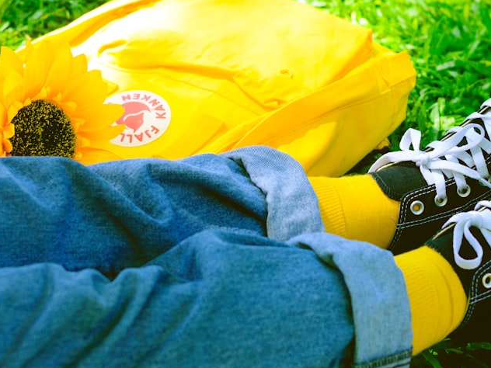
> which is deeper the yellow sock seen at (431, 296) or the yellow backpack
yellow backpack
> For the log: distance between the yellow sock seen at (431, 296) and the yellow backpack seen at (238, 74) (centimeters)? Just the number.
30.5
